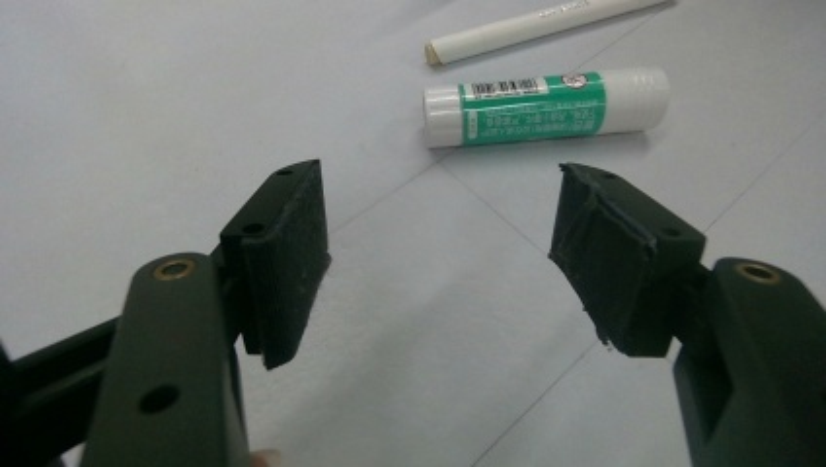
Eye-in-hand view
1. What does the glue stick at pixel (x=612, y=102) measure across?
Approximately 2.4 centimetres.
2. Tell me how far into the scene the glue stick at pixel (x=612, y=102) sits, measured from the camera.
Approximately 16.5 centimetres.
3. Estimate the physical length of the glue stick at pixel (x=612, y=102) from the picture.
Approximately 9.5 centimetres.
